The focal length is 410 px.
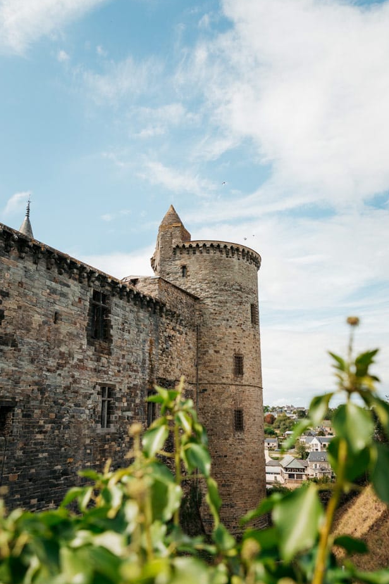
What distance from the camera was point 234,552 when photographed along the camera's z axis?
1757 millimetres

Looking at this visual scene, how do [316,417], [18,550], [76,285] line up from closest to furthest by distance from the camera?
[18,550], [316,417], [76,285]

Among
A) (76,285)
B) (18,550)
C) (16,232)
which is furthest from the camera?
(76,285)

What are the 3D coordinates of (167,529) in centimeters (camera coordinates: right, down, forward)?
(-14, 123, 212)

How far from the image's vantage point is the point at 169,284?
2017 cm

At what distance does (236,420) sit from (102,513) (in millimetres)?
20356

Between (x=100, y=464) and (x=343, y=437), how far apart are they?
1422 cm

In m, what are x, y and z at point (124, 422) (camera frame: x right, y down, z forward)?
(-2.68, 4.99, 15.63)

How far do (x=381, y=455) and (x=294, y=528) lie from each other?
0.38 m

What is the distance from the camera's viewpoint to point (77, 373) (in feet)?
44.7

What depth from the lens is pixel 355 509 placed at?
20.3 metres

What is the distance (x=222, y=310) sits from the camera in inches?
876

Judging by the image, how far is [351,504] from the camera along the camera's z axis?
2178 centimetres

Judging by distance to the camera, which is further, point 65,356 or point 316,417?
point 65,356

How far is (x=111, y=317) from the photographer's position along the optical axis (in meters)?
15.7

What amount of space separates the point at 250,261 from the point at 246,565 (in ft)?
75.2

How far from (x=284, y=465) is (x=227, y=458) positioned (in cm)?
6045

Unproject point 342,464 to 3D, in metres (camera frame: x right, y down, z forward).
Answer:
(0.54, 0.63, 1.49)

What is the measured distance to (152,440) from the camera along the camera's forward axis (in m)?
2.16

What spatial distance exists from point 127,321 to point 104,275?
7.78ft

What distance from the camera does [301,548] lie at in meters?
1.27

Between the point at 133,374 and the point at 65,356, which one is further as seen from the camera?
the point at 133,374
